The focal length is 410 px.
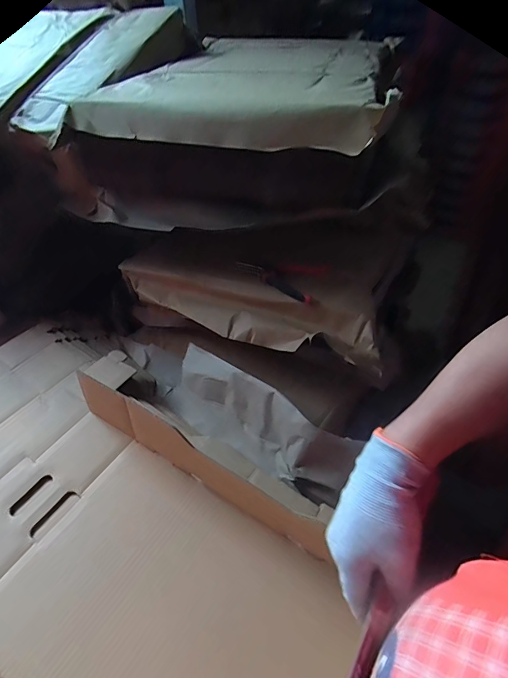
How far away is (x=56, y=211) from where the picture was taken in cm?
95.7

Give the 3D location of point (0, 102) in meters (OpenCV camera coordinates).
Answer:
(-0.528, -0.492, 0.852)

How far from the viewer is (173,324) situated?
34.21 inches

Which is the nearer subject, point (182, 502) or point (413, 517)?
point (413, 517)

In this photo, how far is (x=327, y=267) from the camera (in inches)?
31.95

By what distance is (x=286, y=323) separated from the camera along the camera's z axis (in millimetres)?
709

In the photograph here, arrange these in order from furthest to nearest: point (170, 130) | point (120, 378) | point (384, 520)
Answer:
point (120, 378), point (170, 130), point (384, 520)

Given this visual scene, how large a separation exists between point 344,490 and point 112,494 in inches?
13.42

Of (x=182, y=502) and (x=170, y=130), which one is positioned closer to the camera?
(x=182, y=502)

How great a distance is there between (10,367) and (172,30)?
2.616 feet

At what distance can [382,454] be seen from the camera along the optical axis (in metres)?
0.326

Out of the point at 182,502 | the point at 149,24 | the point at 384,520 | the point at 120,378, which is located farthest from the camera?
the point at 149,24

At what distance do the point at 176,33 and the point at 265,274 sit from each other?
2.042 feet

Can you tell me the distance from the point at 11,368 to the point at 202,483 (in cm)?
43.8

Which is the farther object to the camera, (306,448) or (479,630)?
(306,448)

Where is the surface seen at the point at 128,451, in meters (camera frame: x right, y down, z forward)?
(-0.183, 0.164, 0.595)

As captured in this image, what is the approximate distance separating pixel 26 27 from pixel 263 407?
1.112 metres

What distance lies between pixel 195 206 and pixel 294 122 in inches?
10.77

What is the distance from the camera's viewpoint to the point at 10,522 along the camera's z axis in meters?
0.532

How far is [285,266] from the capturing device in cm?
80.1

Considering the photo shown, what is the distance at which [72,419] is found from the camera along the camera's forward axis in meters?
0.642

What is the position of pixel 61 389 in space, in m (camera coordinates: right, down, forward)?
(-0.327, 0.086, 0.694)

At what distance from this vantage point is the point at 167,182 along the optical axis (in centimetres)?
75.5
